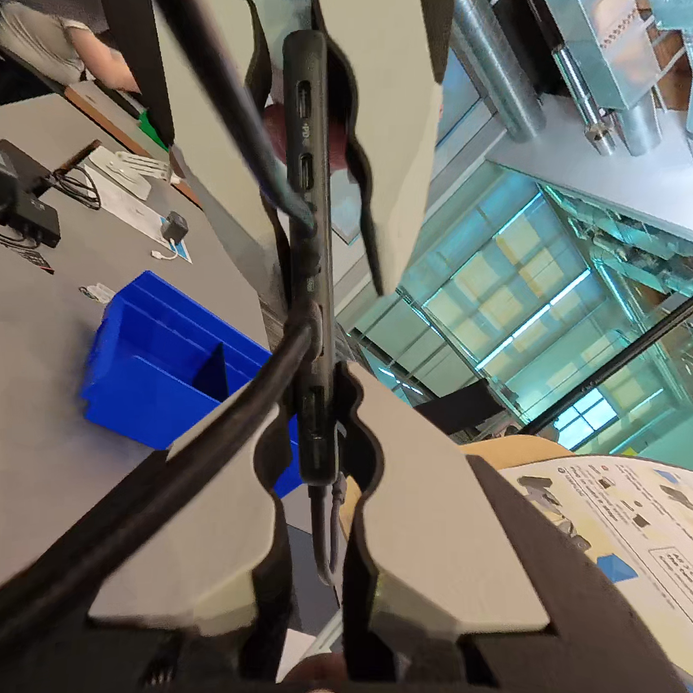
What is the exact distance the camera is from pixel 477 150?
523.5cm

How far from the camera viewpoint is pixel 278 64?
15.9 centimetres

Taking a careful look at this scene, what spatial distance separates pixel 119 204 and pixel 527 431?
5.144 feet

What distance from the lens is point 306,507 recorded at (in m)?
0.64

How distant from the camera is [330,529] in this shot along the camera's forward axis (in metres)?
0.13

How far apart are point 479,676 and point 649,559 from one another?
37.3 cm

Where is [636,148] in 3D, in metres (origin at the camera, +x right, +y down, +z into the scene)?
(2.118, -1.400, 3.752)

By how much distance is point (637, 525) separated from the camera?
367 mm

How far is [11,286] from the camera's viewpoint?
1.731ft

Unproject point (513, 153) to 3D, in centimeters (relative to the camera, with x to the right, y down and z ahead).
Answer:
(163.5, -185.7, 499.3)

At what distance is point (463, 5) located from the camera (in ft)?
13.56

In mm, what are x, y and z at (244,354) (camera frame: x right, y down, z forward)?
(-156, 18, 677)

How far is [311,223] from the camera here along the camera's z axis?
0.384 ft

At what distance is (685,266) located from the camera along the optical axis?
14.510 ft
